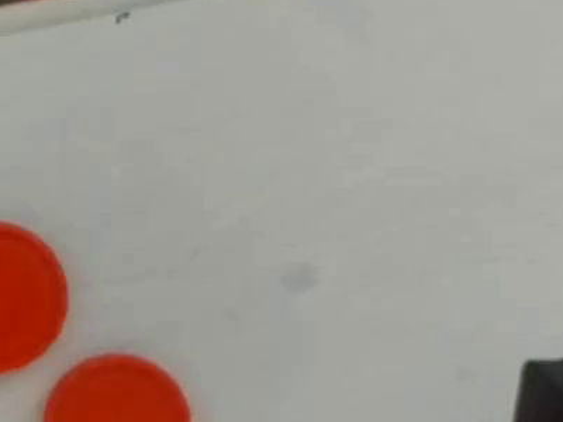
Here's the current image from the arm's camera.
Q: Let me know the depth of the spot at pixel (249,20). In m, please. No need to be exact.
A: Approx. 0.23 metres
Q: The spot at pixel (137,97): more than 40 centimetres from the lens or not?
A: No
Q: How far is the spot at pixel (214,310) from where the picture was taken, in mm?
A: Approx. 226 millimetres
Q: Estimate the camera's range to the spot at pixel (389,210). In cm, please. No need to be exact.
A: Approx. 24 centimetres
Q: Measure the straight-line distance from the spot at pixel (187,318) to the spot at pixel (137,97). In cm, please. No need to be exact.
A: Approx. 5 centimetres
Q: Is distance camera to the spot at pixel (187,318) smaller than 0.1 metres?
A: No
